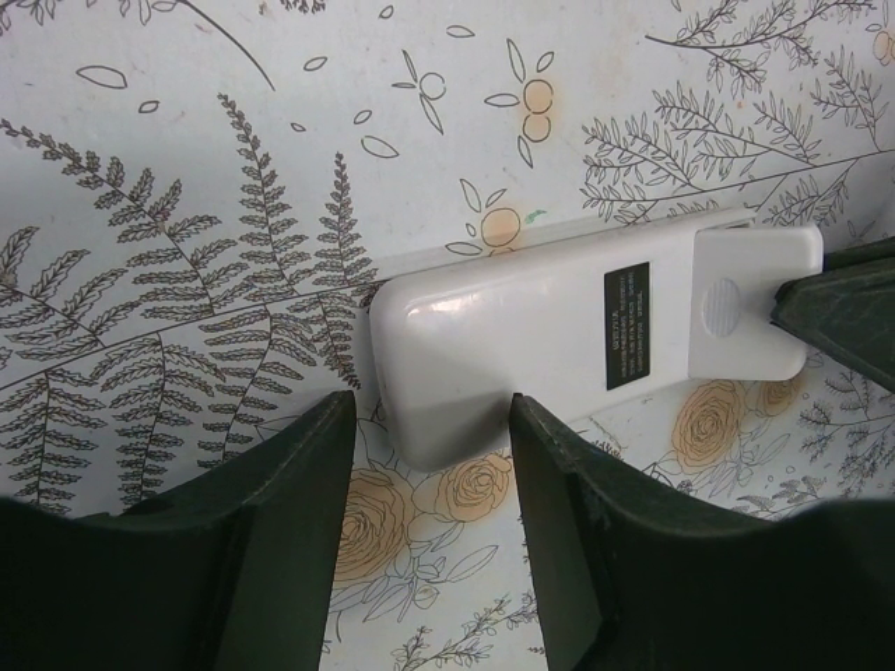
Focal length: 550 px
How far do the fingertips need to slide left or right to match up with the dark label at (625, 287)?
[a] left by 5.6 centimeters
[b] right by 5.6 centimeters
b

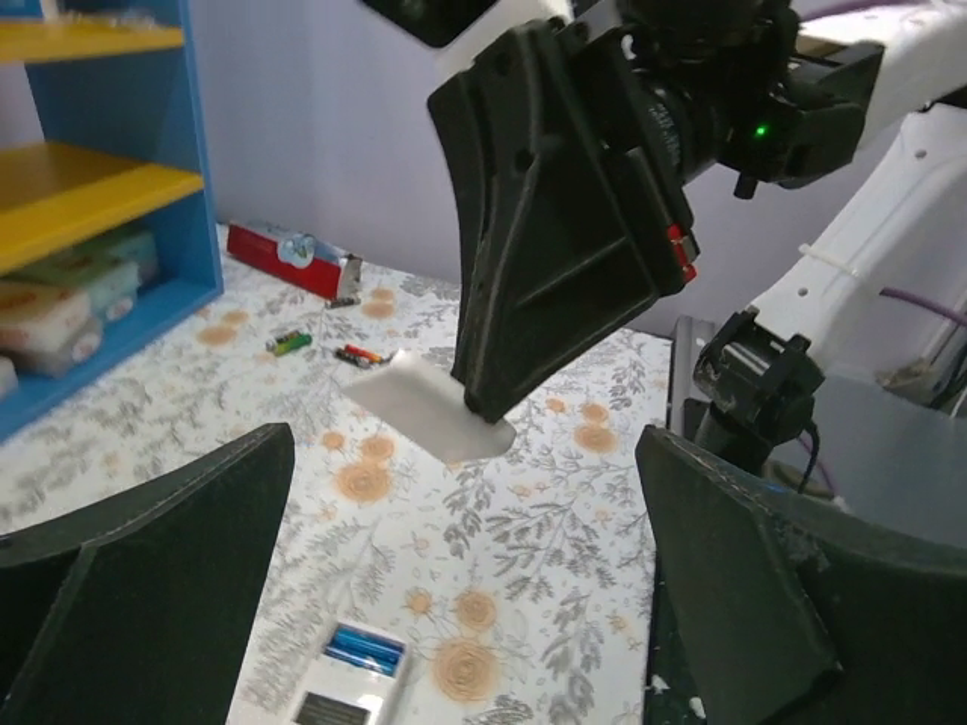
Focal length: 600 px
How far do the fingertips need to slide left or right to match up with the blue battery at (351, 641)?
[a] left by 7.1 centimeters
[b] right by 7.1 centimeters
a

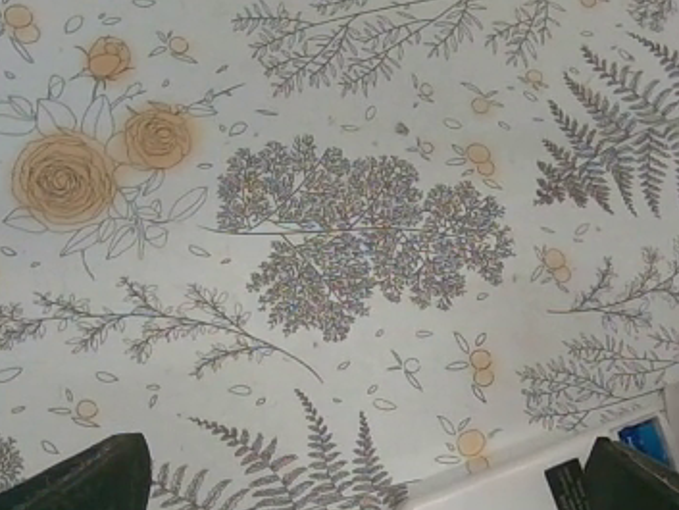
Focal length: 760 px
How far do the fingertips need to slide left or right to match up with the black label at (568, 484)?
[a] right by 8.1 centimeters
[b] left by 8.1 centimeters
a

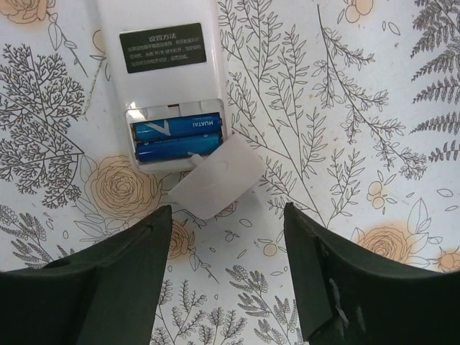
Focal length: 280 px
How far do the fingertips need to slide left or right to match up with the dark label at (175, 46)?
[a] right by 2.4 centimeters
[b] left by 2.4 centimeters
b

